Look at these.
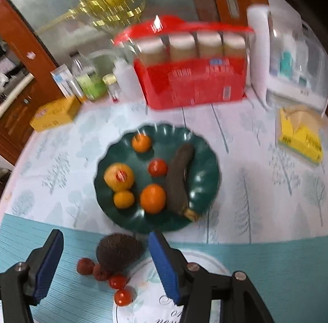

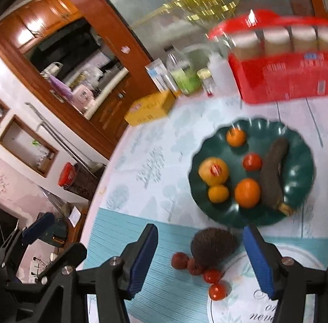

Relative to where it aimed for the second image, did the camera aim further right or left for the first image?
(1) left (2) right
(2)

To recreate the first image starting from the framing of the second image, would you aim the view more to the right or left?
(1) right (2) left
(1)

